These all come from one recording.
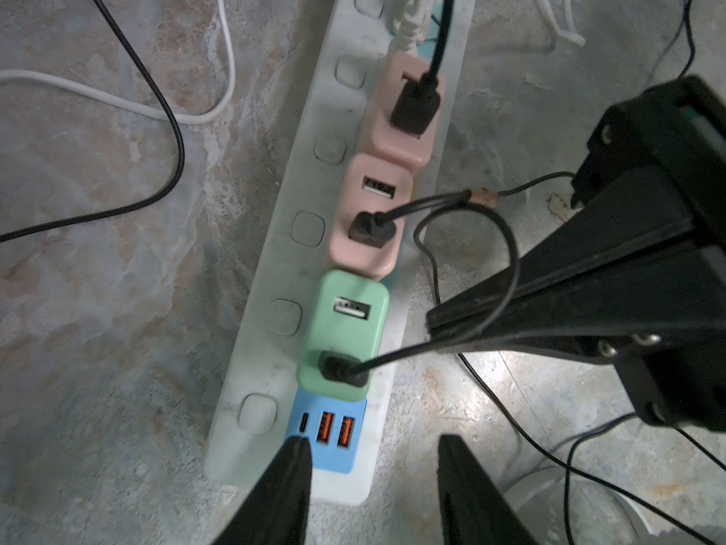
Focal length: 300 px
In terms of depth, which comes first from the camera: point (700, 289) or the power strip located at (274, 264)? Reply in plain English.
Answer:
It looks like point (700, 289) is nearer.
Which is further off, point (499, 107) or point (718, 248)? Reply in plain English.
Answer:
It's point (499, 107).
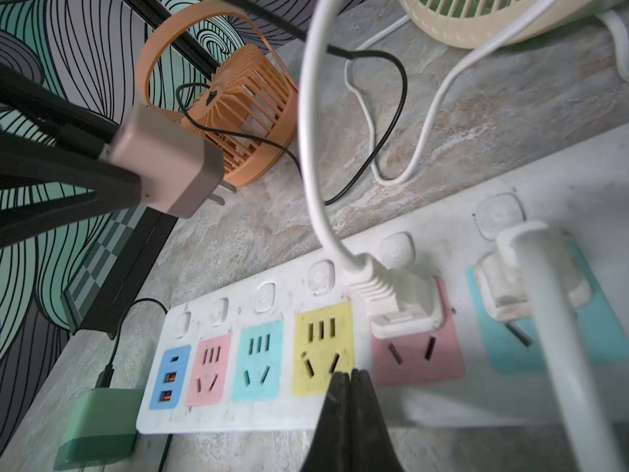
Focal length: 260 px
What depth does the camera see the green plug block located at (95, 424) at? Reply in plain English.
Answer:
9.1 inches, roughly.
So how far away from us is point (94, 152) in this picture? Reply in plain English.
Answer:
It's roughly 6.1 inches from the lens.
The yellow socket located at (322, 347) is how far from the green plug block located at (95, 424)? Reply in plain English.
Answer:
~8.7 inches
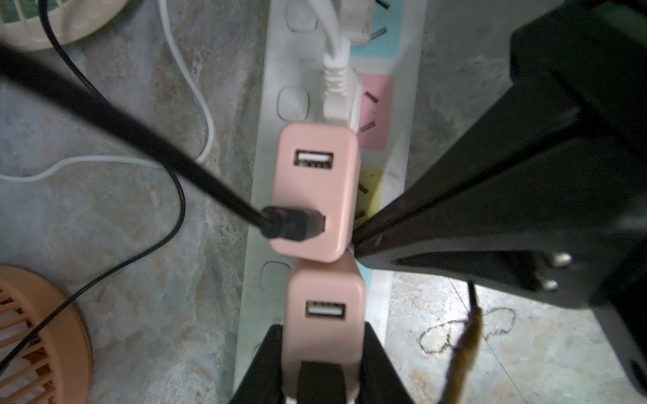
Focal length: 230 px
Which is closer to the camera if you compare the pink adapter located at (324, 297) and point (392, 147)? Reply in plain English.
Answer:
The pink adapter located at (324, 297) is the nearer one.
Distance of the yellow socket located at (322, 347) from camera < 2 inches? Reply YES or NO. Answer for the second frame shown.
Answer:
NO
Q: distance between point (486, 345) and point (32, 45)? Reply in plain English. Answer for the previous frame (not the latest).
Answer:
About 26.7 inches.
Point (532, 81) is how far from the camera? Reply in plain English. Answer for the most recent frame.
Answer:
Roughly 2.4 inches.
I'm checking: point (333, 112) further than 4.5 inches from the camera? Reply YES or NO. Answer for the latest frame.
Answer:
NO
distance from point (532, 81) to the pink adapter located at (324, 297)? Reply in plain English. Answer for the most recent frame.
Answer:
About 3.2 inches, straight-line.
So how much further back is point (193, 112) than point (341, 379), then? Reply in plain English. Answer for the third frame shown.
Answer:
It's 3.3 inches deeper.
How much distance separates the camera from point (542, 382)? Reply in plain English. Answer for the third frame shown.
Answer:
Somewhere near 5.4 inches.
